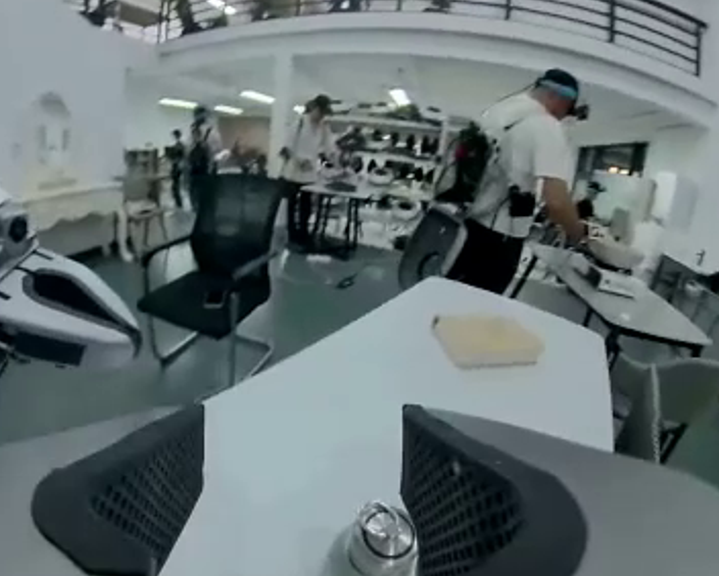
What distance separates the point at <415, 64> from the camera?
About 306 cm

Give me the depth of the point at <227, 221>.
About 143 cm

Is the camera more than 90 cm away from the point at <219, 203>?
Yes

Checking: how far is the point at <374, 438> from my camera right now?
About 46 cm

Quick one: depth of the point at <139, 225>?
About 254 cm

